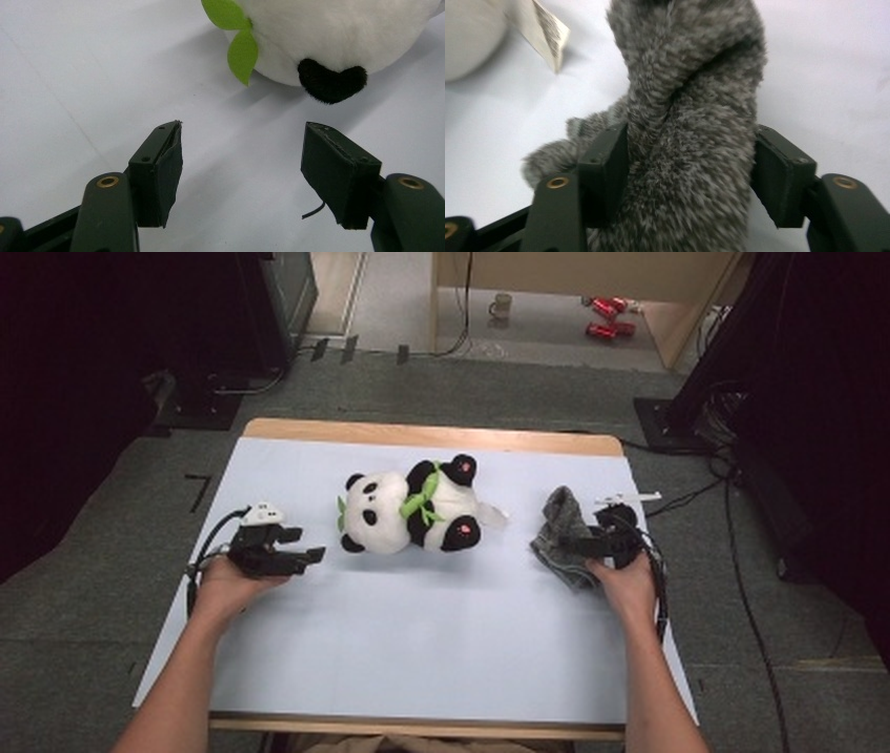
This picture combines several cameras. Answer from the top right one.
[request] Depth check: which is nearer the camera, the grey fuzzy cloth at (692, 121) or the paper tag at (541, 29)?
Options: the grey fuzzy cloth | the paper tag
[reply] the grey fuzzy cloth
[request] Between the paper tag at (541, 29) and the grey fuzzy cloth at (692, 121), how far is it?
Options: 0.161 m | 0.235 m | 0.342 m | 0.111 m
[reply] 0.161 m
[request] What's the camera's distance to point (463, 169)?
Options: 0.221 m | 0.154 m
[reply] 0.154 m
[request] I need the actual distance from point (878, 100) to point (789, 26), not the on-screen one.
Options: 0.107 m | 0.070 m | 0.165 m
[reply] 0.070 m
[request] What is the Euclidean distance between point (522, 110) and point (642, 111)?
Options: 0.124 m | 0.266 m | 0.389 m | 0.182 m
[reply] 0.124 m
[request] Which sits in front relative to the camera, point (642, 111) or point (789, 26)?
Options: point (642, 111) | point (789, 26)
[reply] point (642, 111)
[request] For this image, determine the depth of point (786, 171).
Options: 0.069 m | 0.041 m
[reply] 0.069 m
